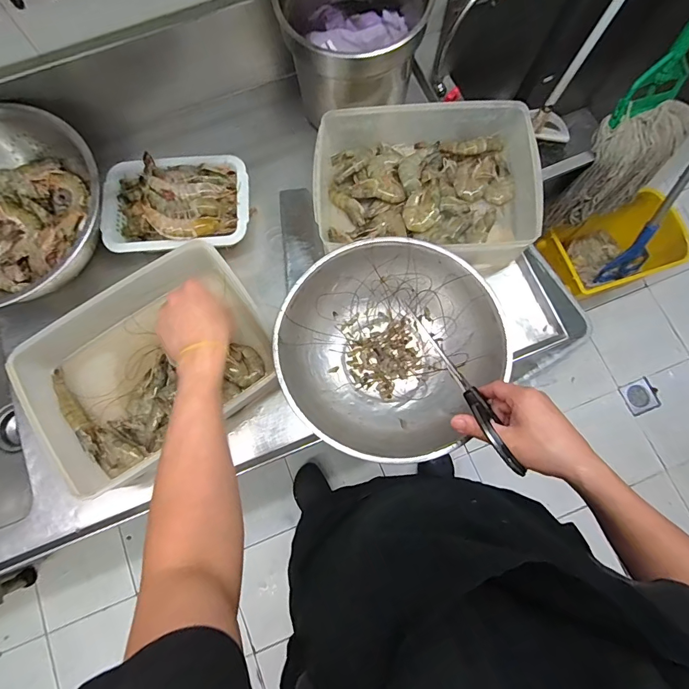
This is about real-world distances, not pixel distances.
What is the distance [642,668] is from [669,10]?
144.7cm

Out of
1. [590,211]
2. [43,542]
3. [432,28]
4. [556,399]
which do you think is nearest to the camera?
[43,542]

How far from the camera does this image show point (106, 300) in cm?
66.9

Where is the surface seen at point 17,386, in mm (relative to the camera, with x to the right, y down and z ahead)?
(-473, 61, 601)

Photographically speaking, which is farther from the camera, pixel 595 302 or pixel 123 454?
pixel 595 302

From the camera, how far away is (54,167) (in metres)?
0.70

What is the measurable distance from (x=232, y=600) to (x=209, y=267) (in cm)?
47.8

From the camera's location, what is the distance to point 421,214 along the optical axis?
0.68m

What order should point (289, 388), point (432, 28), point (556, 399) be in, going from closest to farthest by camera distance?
point (289, 388) → point (432, 28) → point (556, 399)

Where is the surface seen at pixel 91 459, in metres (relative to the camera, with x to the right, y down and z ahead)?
(-0.388, 0.177, 0.637)

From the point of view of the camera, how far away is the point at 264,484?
1375 millimetres

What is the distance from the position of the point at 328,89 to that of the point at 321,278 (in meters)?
0.32

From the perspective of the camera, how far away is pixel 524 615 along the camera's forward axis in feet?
0.78

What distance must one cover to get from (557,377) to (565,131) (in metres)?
0.81

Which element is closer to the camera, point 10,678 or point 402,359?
point 402,359

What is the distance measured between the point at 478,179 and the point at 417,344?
0.991ft

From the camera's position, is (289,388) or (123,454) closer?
(289,388)

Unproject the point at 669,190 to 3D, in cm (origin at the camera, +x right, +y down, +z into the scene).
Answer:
(96.9, -46.0, 123.7)

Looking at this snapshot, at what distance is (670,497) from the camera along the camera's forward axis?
141.3 cm

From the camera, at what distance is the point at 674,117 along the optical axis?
0.91 metres

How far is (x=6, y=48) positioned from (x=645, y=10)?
4.687 feet

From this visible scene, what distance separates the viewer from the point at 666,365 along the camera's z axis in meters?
1.49

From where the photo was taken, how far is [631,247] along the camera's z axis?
1402 millimetres
